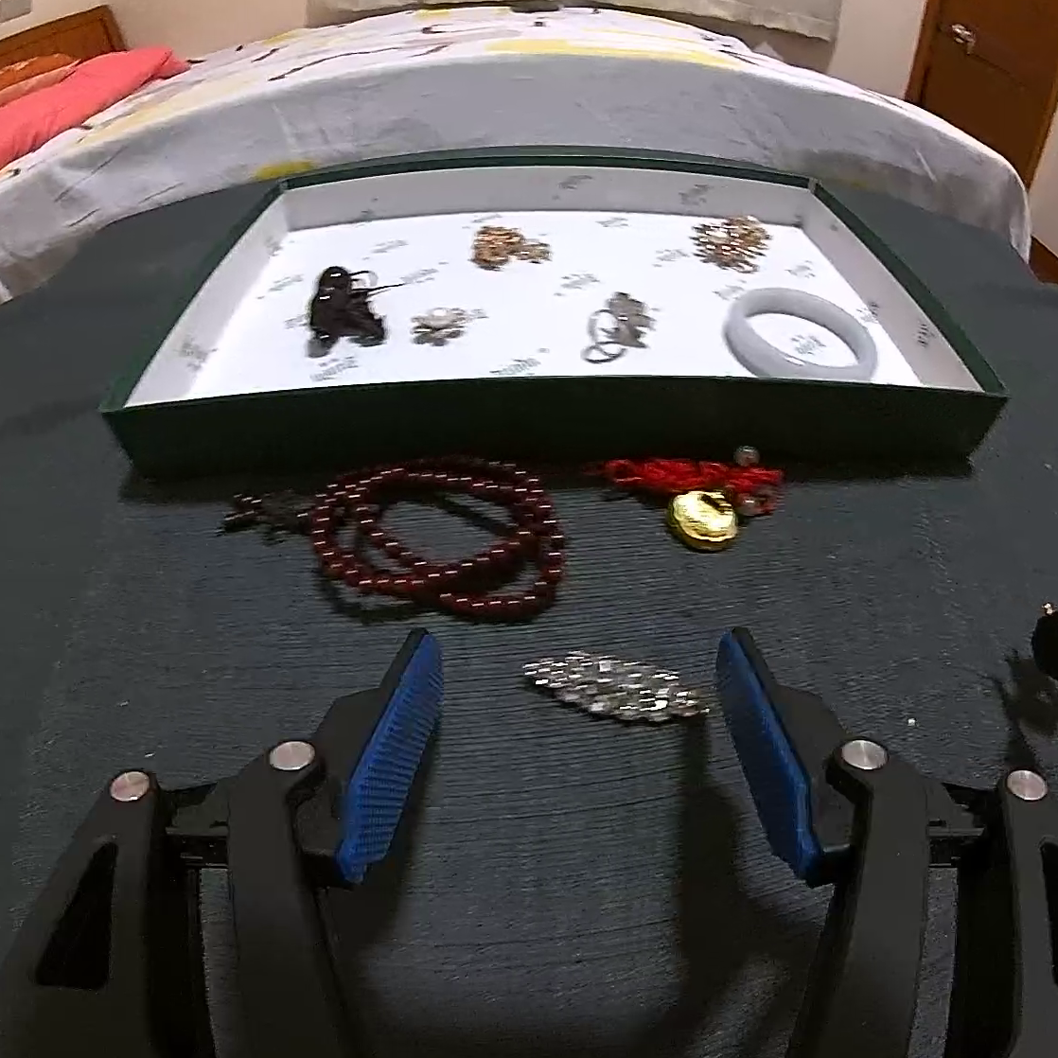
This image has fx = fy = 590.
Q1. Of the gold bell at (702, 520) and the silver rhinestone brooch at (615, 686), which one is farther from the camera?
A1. the gold bell

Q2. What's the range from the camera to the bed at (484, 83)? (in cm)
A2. 42.9 cm

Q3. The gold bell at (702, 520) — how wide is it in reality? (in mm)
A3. 22 mm

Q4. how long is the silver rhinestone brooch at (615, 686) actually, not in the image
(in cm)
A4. 4.6 cm

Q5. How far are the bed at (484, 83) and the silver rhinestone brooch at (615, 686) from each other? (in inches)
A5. 20.6 in

